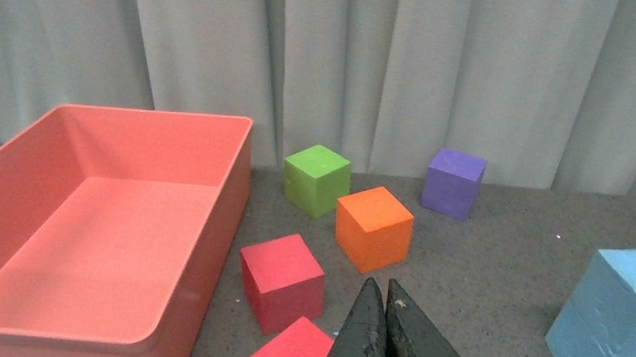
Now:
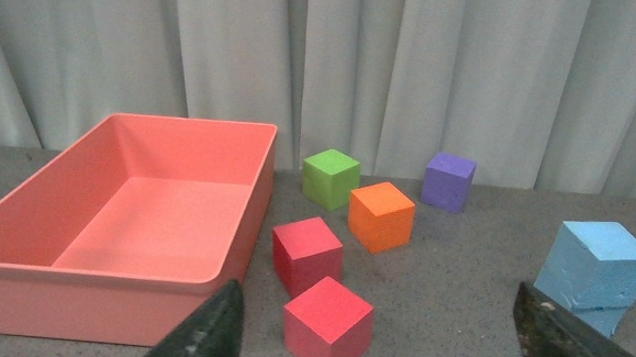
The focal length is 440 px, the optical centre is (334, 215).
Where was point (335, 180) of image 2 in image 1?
[321, 183]
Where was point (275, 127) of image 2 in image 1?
[250, 121]
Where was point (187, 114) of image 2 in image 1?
[152, 103]
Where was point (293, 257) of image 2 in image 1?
[262, 290]
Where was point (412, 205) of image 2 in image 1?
[410, 218]
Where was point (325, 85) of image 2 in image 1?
[310, 70]
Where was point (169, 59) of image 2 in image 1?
[129, 39]
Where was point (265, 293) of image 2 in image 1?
[232, 327]
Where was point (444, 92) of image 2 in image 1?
[450, 79]
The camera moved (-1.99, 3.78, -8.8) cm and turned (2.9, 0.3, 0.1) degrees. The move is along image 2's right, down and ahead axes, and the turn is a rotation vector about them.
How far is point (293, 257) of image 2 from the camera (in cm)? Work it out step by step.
Same point in image 1: (262, 290)
Lens distortion: small
With the camera's turn undone = (262, 290) rotated by (-2.9, -0.3, -0.1) degrees = (259, 313)
Parallax in y = 313 - 257 = 56 px
Pixels from centre = 313 - 215 = 98 px
Depth = (focal length · move down - pixels from centre · move ahead) / parallax = (440 · 3.78 - 98 · (-8.8)) / 56 = (1663.2 - (-862.4)) / 56 = 2525.6 / 56 = 45.1 cm
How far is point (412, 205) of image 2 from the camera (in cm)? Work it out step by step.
Same point in image 1: (410, 218)
Lens distortion: small
With the camera's turn undone = (410, 218) rotated by (-2.9, -0.3, -0.1) degrees = (408, 240)
Parallax in y = 240 - 205 = 35 px
Pixels from centre = 240 - 215 = 25 px
Depth = (focal length · move down - pixels from centre · move ahead) / parallax = (440 · 3.78 - 25 · (-8.8)) / 35 = (1663.2 - (-220)) / 35 = 1883.2 / 35 = 53.8 cm
